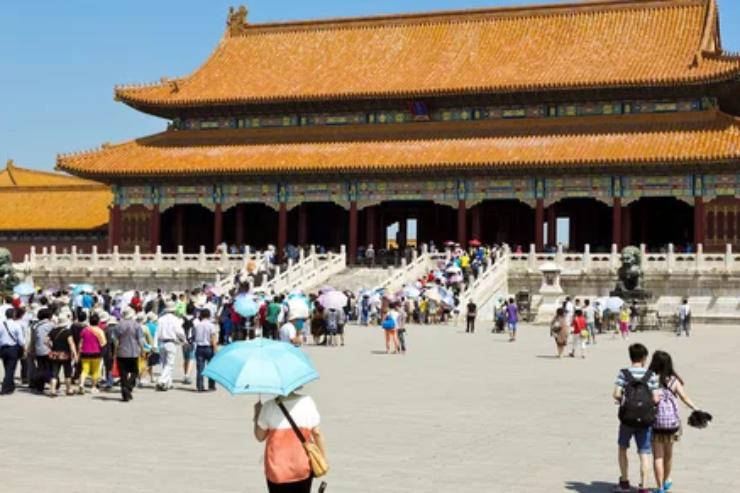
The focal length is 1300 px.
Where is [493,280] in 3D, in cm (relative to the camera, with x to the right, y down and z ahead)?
(438, 120, 4577)

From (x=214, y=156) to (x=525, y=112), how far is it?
1470 centimetres

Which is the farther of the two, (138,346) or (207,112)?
(207,112)

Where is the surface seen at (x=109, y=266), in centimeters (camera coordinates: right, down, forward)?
(-1100, 86, 5517)

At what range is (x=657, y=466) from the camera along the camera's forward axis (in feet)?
39.6

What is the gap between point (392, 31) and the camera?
64511 millimetres

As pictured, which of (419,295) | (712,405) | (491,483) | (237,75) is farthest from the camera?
(237,75)

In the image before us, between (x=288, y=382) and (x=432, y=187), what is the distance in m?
47.2

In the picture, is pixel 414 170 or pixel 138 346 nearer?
pixel 138 346

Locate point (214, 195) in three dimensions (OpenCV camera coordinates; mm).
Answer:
(-7178, -2343, 60092)

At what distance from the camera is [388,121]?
5998 centimetres

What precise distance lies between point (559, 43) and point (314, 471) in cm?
5192

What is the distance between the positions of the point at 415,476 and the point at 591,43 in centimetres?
4785

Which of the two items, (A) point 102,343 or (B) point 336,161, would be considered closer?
(A) point 102,343

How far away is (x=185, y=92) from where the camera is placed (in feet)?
209

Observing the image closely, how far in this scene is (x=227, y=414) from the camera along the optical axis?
18.6 m

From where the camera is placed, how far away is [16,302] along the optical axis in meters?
24.4

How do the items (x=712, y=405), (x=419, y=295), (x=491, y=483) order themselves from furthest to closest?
(x=419, y=295) > (x=712, y=405) > (x=491, y=483)

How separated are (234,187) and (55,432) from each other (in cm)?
4372

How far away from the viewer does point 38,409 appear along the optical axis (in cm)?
1910

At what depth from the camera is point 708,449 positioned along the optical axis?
1495 centimetres

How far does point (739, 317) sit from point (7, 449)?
34559 millimetres

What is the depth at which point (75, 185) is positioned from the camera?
2717 inches
